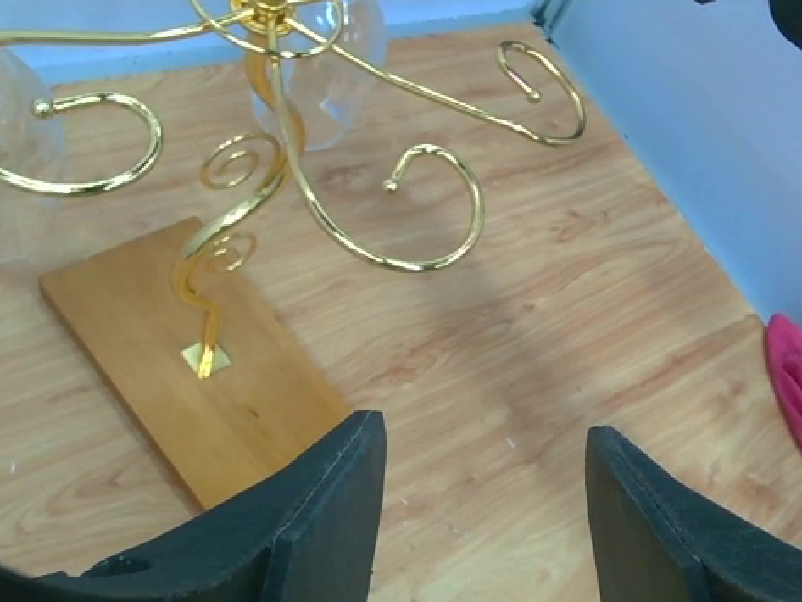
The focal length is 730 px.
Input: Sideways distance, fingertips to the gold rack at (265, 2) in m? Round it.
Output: 0.08 m left
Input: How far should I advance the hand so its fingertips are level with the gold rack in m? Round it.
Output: 0.18 m
